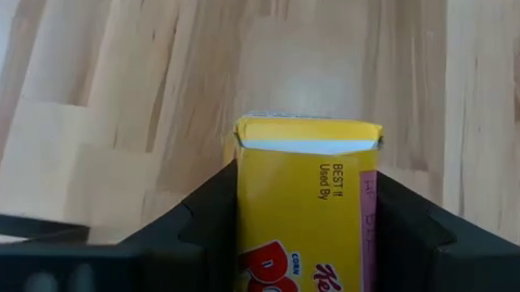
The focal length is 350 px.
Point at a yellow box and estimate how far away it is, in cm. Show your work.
Position in the image: (305, 156)
Edges: (238, 210), (374, 214)
Apparent span = √((374 − 238)² + (214 − 210)²) = 136 px
Real span ≈ 2.9 cm
Distance = focal length × real span ÷ apparent span = 350 × 2.9 ÷ 136 = 7.5 cm
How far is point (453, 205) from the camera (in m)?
0.21
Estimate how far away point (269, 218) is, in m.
0.07
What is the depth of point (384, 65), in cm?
22.7
